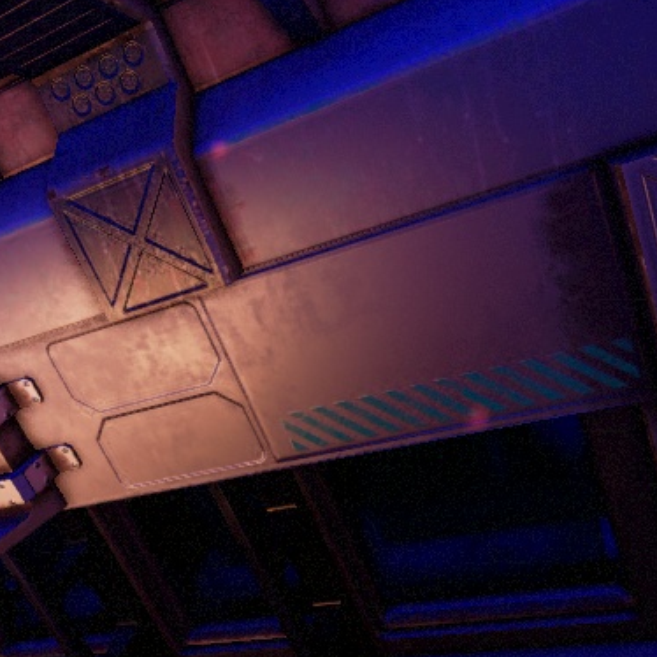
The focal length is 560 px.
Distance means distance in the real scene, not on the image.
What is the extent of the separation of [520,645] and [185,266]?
2.37 meters

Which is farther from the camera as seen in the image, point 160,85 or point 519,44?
point 160,85

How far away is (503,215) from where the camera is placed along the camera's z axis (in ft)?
4.41

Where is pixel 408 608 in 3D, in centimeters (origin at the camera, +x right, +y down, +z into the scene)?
(40, 136, 297)

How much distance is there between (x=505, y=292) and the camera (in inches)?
56.4

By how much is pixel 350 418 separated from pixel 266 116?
0.89 m

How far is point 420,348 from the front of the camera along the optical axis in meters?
1.55

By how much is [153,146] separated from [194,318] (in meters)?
0.53

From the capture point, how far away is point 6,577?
365 cm

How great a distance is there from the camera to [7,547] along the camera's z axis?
1.89 metres

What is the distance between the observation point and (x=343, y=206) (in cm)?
140

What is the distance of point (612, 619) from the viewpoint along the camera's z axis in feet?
8.37

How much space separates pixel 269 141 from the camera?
1364mm

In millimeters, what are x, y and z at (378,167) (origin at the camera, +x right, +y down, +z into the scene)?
(122, -399, 1339)

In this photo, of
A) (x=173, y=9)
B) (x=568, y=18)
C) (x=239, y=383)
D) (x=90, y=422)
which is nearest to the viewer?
(x=568, y=18)

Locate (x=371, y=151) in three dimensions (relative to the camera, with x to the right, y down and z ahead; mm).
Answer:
(105, -435, 1325)

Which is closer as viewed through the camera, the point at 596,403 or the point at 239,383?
the point at 596,403

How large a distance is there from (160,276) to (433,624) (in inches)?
89.8

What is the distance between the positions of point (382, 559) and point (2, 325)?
2.05 metres

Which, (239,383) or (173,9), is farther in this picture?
(239,383)

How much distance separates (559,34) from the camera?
113 cm

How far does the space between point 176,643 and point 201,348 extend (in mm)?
2345

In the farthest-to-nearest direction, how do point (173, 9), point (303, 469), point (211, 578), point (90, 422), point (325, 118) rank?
1. point (211, 578)
2. point (303, 469)
3. point (90, 422)
4. point (173, 9)
5. point (325, 118)
